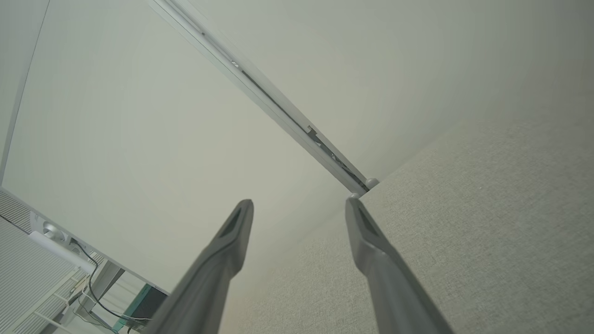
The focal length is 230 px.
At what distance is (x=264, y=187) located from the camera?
31.04 inches

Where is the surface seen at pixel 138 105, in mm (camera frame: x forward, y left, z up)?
(691, 485, 244)

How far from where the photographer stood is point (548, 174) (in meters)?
0.21

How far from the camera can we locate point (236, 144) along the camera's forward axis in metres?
0.73

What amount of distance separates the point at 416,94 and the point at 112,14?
2.763ft

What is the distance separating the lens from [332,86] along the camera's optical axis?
0.63 meters

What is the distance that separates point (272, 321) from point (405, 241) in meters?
0.26

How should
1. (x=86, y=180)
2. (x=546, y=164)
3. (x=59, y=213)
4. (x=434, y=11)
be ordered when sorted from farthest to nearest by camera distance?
(x=59, y=213) > (x=86, y=180) > (x=434, y=11) > (x=546, y=164)

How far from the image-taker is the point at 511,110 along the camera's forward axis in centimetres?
30.5

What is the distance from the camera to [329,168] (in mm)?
744

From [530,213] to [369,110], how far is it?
0.51 m

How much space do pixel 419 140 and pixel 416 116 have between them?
0.247 ft

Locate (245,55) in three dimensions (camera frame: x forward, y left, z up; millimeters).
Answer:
(614, 139, 352)

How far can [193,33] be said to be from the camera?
0.59m

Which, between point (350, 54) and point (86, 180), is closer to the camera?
point (350, 54)

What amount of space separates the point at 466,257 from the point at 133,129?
89.2cm

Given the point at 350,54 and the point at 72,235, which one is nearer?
the point at 350,54

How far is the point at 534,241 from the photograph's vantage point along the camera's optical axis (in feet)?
0.59

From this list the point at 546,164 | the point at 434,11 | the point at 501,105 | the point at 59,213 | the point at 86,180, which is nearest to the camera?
the point at 546,164

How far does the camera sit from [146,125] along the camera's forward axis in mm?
718

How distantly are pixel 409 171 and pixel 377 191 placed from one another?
0.216ft

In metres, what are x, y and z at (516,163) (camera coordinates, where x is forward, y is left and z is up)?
(0.241, -0.240, 0.023)

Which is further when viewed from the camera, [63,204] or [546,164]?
[63,204]
